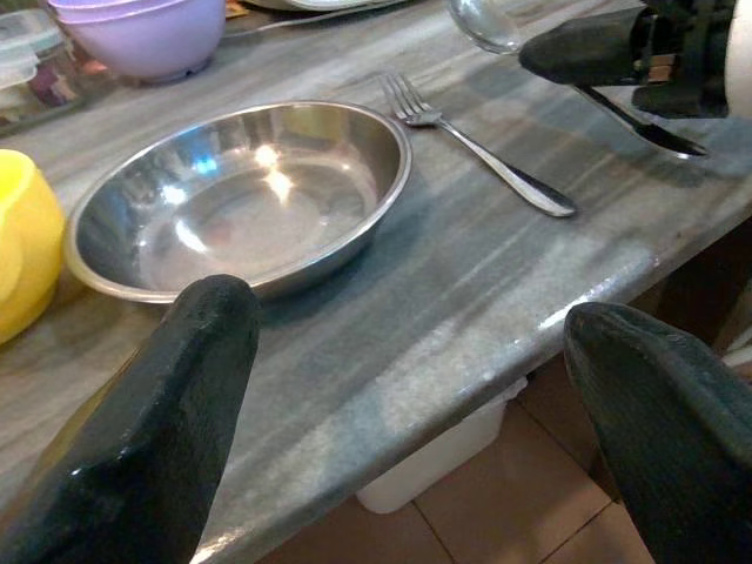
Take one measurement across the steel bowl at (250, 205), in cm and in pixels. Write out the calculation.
Real span ≈ 15.2 cm
Edges: (69, 266), (410, 153)
Span in the image = sqrt((410 - 69)^2 + (266 - 153)^2) = 359 px
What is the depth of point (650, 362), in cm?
7.2
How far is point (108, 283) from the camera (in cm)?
17.8
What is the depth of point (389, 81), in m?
0.351
